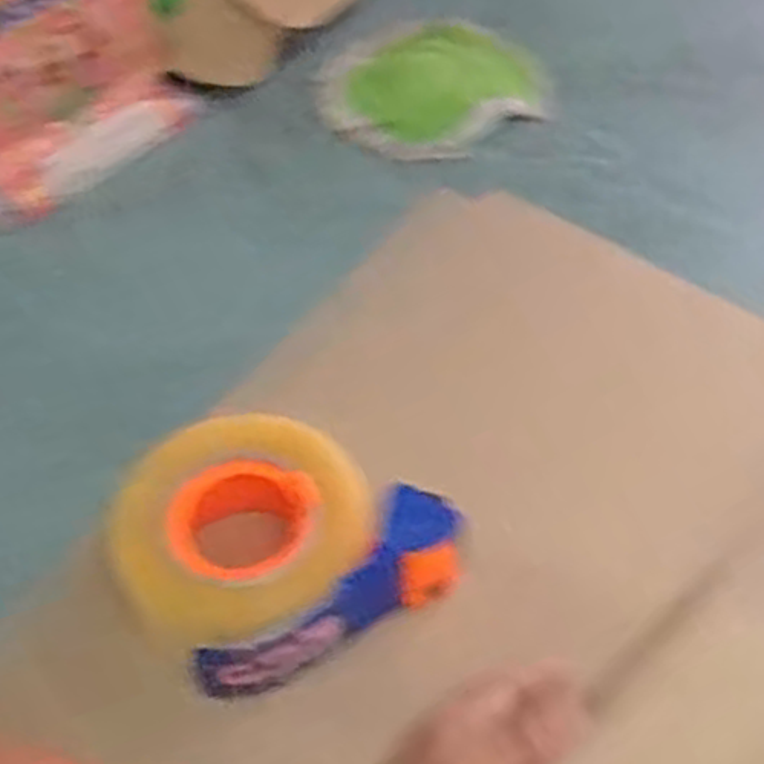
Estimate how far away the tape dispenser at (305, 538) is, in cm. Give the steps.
Opposite edges: (168, 644), (436, 493)
Physical span: about 16.5 cm
Span in the image = sqrt((436 - 168)^2 + (644 - 493)^2) = 308 px
Focal length: about 1080 px
Distance from the camera = focal length * physical span / span in the image = 1080 * 16.5 / 308 = 57.9 cm
